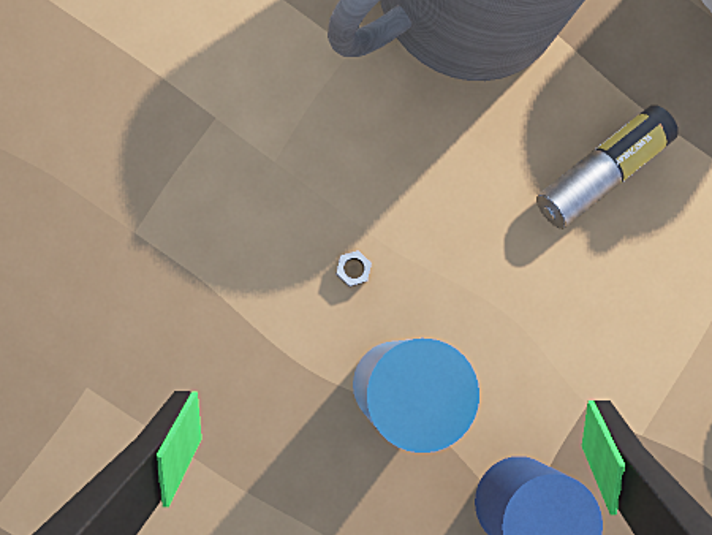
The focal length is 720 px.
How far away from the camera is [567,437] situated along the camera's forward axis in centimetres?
29.5

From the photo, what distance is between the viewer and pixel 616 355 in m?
0.301

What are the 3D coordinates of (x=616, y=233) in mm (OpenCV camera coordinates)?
(114, -15, 307)

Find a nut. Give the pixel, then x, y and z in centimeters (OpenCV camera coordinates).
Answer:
(358, 258), at (0.1, -0.3, 29.2)

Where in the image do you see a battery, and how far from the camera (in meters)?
[606,166], 0.291 meters

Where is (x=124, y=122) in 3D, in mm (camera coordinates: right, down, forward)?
(-92, -58, 299)

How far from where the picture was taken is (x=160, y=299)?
29.2 centimetres

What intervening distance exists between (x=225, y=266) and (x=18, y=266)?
0.257 feet

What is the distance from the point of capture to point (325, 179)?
0.301 meters

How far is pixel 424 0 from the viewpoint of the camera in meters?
0.265

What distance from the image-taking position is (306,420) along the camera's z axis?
0.290 meters

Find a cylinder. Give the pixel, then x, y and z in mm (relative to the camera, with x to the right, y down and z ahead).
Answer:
(418, 393), at (19, 39, 219)

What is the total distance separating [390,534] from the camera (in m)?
0.286

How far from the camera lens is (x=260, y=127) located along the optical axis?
0.302 metres
